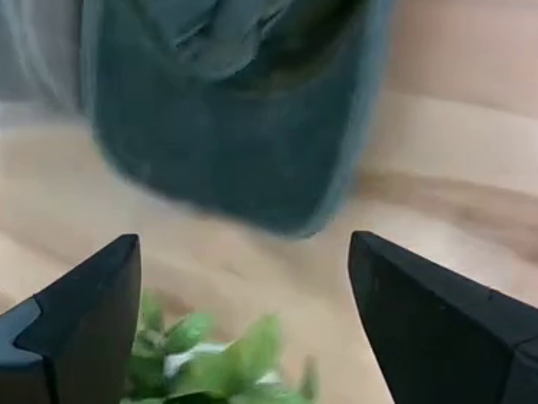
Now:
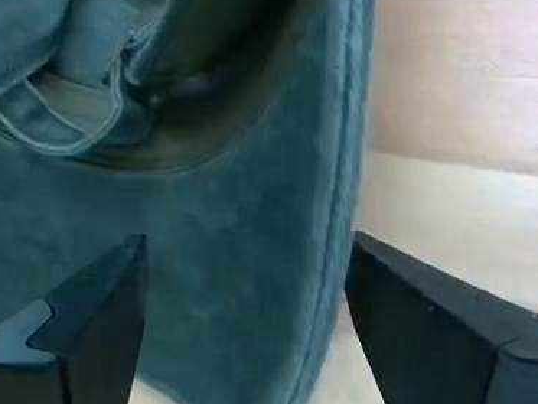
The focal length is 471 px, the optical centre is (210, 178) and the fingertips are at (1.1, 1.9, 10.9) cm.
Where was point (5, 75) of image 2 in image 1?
[182, 31]
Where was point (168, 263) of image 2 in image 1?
[268, 145]
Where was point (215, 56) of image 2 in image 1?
[311, 30]
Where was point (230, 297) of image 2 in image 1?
[301, 164]
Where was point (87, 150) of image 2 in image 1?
[226, 78]
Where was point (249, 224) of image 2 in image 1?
[317, 123]
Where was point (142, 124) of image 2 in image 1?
[262, 64]
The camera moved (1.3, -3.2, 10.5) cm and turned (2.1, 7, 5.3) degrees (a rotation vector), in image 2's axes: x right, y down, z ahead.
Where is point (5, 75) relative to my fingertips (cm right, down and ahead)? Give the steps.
Match in image 1: (182, 31)
Lens distortion: small
With the camera's turn undone = (182, 31) rotated by (-2.1, -7, -5.3) degrees = (111, 53)
Parallax in x = 111 − 5 = 106 px
Pixels from centre = 111 − 210 = -99 px
Depth = (focal length × move right − pixels from centre × move ahead) / parallax = (471 × 1.3 − (-99) × 10.5) / 106 = (612.3 − (-1039.5)) / 106 = 1651.8 / 106 = 15.6 cm
Right of the camera = (x − centre x) × depth / focal length = (5 − 210) × 15.6 / 471 = -6.8 cm
Down from the camera = (y − centre y) × depth / focal length = (75 − 178) × 15.6 / 471 = -3.4 cm
From the fingertips = (right, down, depth) − fingertips = (-6.8, -3.4, 15.6) − (1.1, 1.9, 10.9) = (-7.9, -5.3, 4.7) cm
Is that point where the fingertips would close? no
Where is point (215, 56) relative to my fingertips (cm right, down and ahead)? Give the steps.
Match in image 1: (311, 30)
Lens distortion: small, but the parallax is too slight for a reliable depth
Estimated depth ≈ 13.6 cm
Right of the camera = (x − centre x) × depth / focal length = (215 − 210) × 13.6 / 471 = 0.1 cm
Down from the camera = (y − centre y) × depth / focal length = (56 − 178) × 13.6 / 471 = -3.5 cm
From the fingertips = (right, down, depth) − fingertips = (0.1, -3.5, 13.6) − (1.1, 1.9, 10.9) = (-1.0, -5.4, 2.7) cm
Is that point where the fingertips would close? no
